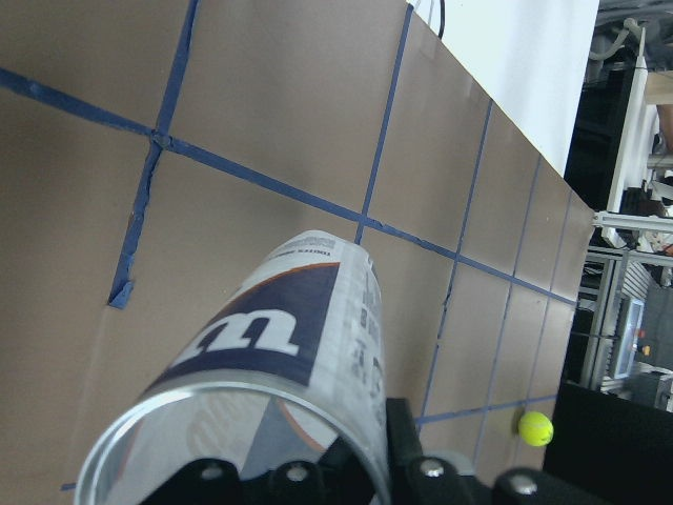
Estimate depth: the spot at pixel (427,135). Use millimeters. 589 millimetres
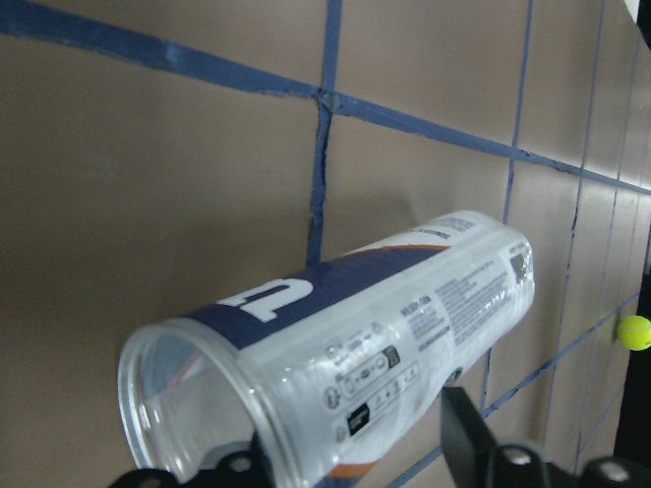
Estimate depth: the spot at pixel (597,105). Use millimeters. 591 millimetres
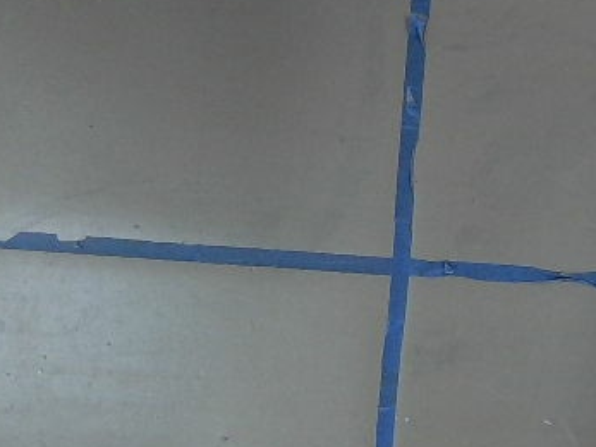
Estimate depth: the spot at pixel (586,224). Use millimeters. 430 millimetres
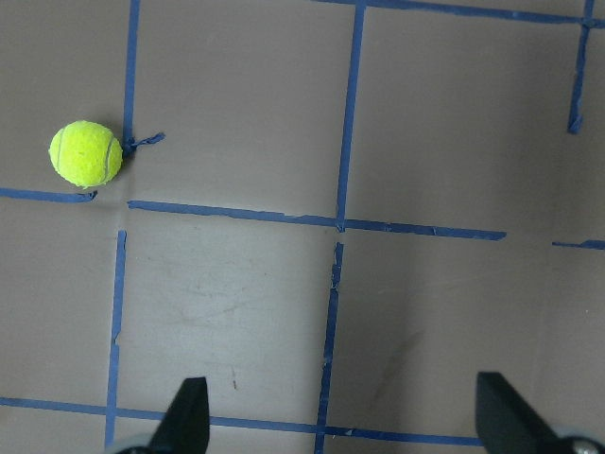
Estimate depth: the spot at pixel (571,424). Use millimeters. 504 millimetres
